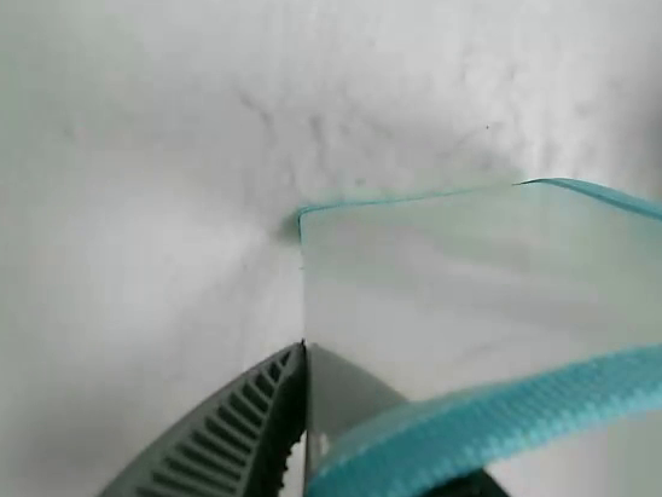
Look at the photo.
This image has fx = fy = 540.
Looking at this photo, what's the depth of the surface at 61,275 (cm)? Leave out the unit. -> 27.1
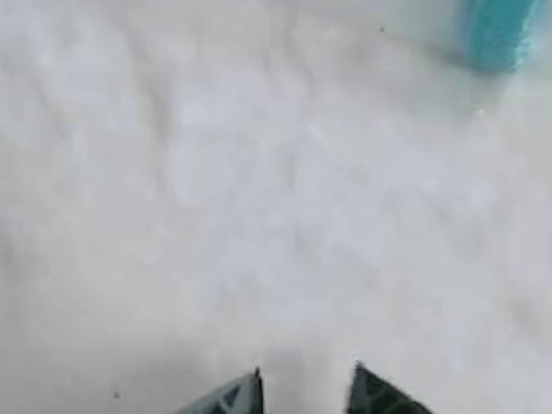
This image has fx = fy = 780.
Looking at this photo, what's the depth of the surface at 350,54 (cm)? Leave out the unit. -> 15.4
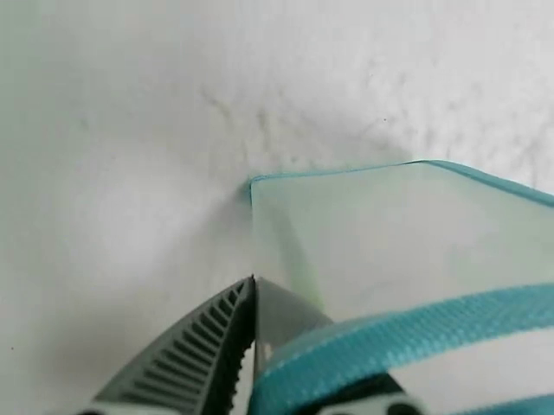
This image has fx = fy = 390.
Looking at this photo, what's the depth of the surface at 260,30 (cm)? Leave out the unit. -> 26.1
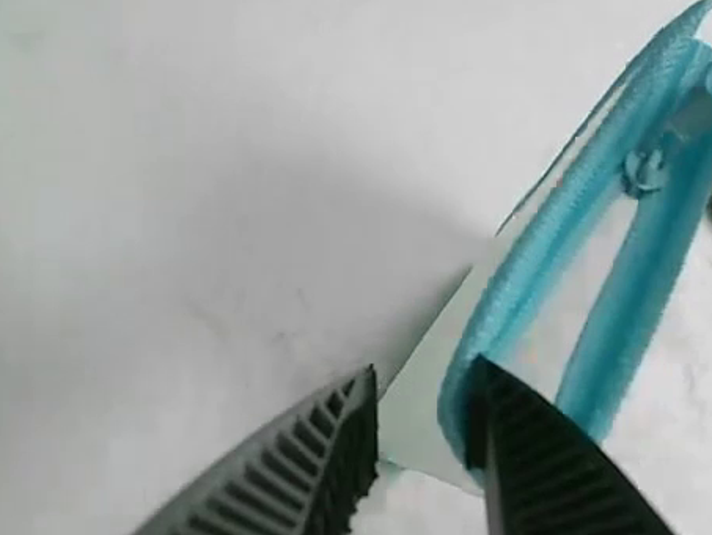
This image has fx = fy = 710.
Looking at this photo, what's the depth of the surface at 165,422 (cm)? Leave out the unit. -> 29.9
